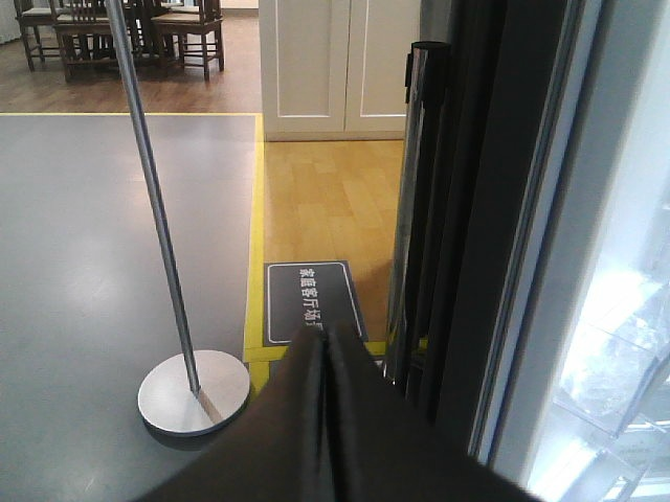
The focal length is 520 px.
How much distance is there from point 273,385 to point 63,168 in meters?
2.96

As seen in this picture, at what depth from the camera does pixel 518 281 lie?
1.223 feet

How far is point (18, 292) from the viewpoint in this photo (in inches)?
69.14

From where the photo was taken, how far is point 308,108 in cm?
307.5

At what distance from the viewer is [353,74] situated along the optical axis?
3.02 m

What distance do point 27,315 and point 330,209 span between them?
1.23 metres

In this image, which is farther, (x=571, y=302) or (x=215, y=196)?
(x=215, y=196)

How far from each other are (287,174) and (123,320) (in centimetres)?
128.0

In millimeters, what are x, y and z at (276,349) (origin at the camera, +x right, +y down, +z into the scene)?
(-129, 352, 1502)

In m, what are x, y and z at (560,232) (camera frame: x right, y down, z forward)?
(0.161, 0.003, 0.353)

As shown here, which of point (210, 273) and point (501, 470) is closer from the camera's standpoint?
point (501, 470)

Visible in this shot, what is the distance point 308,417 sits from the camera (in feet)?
0.26

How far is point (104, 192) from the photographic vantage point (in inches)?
96.75

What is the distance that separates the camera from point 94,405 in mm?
1320

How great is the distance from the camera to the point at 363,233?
83.70 inches

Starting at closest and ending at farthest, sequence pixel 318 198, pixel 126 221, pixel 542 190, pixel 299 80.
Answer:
pixel 542 190, pixel 126 221, pixel 318 198, pixel 299 80

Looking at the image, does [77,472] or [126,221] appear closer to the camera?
[77,472]

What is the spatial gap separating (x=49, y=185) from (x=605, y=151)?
2.68 meters

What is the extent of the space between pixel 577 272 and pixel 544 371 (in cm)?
9.2

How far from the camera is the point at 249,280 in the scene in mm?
1813

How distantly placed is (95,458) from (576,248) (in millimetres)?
1189

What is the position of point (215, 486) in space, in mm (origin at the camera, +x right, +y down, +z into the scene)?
(-12, 30, 60)

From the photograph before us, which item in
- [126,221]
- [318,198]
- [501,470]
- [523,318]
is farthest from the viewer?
[318,198]
